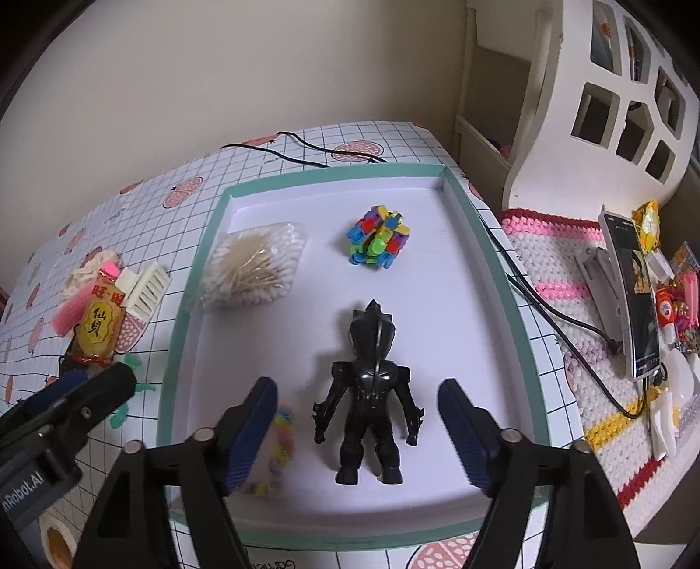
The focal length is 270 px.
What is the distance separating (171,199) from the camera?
303mm

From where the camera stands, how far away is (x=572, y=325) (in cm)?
18.3

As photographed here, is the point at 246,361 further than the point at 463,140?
No

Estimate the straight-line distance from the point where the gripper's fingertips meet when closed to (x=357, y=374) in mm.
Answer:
10

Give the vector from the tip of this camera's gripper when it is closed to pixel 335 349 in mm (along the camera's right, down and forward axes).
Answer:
(-14, -10, 46)

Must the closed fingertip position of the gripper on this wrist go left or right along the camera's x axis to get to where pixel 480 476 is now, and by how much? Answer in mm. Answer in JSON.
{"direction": "right", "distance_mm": 37}

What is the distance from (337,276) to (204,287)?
0.342 feet

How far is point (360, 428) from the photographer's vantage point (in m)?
0.128

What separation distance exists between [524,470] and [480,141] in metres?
0.437

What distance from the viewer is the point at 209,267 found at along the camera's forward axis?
0.192 m

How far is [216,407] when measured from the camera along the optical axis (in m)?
0.157

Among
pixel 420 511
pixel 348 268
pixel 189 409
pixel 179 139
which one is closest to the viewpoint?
pixel 420 511

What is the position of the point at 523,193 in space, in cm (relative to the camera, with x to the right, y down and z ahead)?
(17.9, -12.2, 22.5)

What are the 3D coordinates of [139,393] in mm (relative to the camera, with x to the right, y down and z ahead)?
(-180, 71, 163)

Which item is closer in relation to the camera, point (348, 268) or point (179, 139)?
point (348, 268)

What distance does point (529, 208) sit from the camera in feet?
0.768

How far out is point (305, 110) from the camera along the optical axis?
371 mm

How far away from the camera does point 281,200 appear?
25.6 centimetres

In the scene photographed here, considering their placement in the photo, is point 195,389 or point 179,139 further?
point 179,139

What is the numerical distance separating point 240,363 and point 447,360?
140mm

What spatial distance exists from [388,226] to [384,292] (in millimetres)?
47

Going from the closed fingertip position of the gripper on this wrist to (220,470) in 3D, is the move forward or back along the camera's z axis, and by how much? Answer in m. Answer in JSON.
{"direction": "back", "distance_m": 0.068}

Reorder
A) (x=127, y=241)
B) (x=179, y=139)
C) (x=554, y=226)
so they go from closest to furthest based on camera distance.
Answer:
(x=554, y=226) < (x=127, y=241) < (x=179, y=139)

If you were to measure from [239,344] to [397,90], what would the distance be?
0.470 meters

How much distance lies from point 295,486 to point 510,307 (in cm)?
17.7

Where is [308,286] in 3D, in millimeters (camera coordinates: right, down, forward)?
(-35, -16, 201)

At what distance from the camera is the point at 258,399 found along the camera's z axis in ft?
0.292
